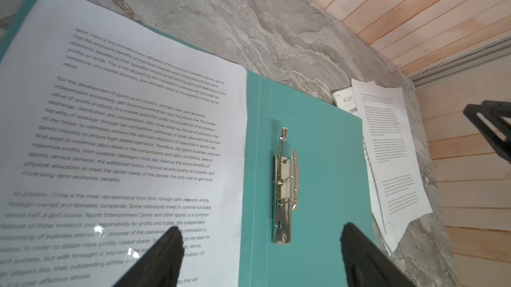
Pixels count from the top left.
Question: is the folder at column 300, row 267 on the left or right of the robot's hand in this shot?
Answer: Right.

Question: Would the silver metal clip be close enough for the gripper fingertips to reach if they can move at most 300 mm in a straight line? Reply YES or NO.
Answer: YES.

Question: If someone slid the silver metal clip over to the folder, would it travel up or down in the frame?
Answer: Down.

